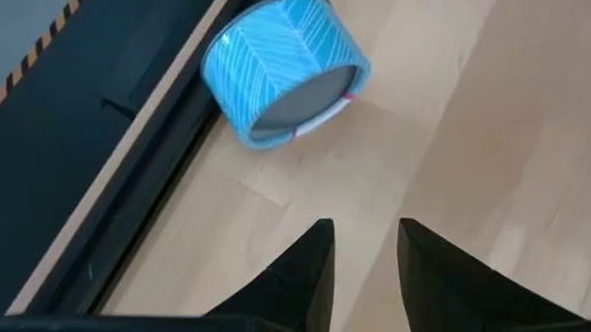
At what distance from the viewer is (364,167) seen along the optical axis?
0.193m

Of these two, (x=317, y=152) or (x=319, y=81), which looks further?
(x=317, y=152)

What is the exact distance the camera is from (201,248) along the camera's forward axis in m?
0.189

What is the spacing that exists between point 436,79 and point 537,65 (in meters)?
0.054

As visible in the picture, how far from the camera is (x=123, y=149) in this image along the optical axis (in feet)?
0.649

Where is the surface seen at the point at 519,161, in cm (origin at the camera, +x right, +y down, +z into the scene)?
(11.0, -0.2, 18.8)

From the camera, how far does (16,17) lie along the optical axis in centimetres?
119.6

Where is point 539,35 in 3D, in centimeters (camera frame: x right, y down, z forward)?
(13.1, -7.0, 20.3)

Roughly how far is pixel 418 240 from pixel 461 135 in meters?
0.124

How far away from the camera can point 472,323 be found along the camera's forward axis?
6.0cm

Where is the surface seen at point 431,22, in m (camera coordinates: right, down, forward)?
(0.073, -0.077, 0.209)

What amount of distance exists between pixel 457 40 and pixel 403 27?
0.030 metres

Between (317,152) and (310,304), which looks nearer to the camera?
(310,304)

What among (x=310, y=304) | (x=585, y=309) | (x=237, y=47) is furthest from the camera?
(x=585, y=309)

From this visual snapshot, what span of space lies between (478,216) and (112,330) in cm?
18.0

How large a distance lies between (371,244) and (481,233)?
0.052m

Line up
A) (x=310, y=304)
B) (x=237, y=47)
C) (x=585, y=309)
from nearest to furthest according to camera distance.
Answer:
(x=310, y=304), (x=237, y=47), (x=585, y=309)

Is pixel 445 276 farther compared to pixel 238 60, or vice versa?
pixel 238 60

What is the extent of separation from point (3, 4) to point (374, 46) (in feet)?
4.565

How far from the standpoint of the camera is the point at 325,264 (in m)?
0.078

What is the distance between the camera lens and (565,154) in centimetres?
18.8

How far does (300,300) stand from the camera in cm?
6.3

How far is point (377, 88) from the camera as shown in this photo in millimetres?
202
